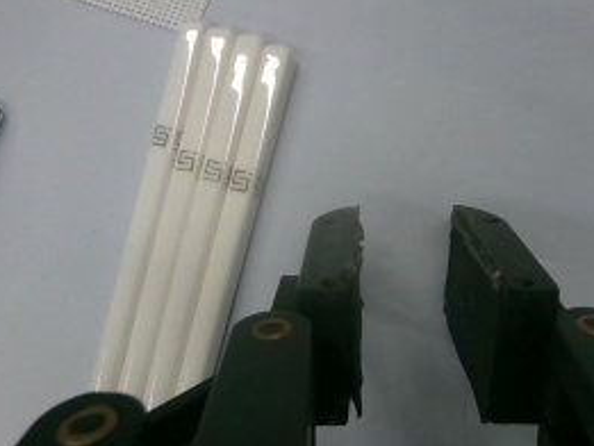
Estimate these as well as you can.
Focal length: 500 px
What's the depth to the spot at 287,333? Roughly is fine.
Roughly 7 cm.
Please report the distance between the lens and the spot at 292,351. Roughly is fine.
Roughly 7 cm.
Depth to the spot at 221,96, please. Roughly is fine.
Roughly 12 cm.
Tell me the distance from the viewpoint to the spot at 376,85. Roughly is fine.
Roughly 12 cm.
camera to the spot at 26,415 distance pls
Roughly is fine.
Roughly 13 cm.
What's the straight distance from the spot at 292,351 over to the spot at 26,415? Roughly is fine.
Roughly 10 cm.
